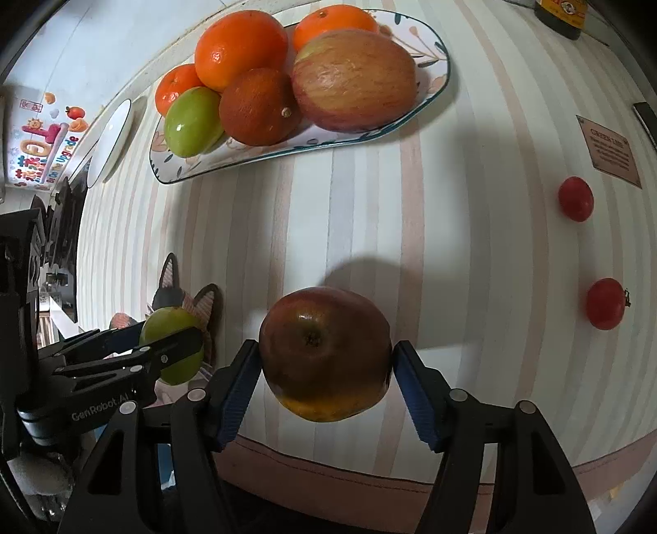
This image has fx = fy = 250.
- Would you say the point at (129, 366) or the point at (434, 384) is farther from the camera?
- the point at (129, 366)
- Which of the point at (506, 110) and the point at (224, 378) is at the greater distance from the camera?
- the point at (506, 110)
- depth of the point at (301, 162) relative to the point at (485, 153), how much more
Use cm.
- 4.1 centimetres
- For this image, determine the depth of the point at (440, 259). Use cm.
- 13.1 centimetres
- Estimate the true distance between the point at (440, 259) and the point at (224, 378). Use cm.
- 12.0 centimetres
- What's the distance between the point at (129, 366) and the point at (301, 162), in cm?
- 16.6 centimetres
